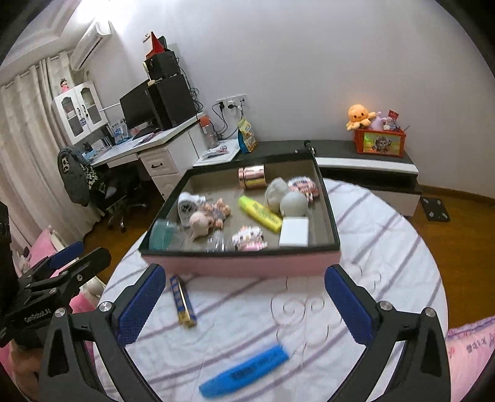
**How does the blue highlighter near column 244, row 371 compare with the yellow highlighter near column 260, row 214 in distance from the camera? Answer closer or farther.**
Closer

**Can you tell whether the low dark cabinet near column 356, row 155 is farther from the camera or closer to it than the copper tin near column 251, row 177?**
Farther

**Please state whether the low dark cabinet near column 356, row 155 is down or up from the pink box near column 247, row 266 in the image frame.**
Up

**In the picture, would the pink box near column 247, row 266 be moved right or left to get to the low dark cabinet near column 356, row 155?**
Right

**To get the low dark cabinet near column 356, row 155 over to the blue highlighter near column 244, row 371, would it have to go right or left in the image?**
Left

**Which side of the image would the blue-and-gold harmonica move toward on its way to the yellow highlighter near column 260, row 214, the left or the right?**
Right

**The blue-and-gold harmonica stays put while the copper tin near column 251, row 177 is moved to it. Is that move closer to the camera or farther from the camera?**
Closer

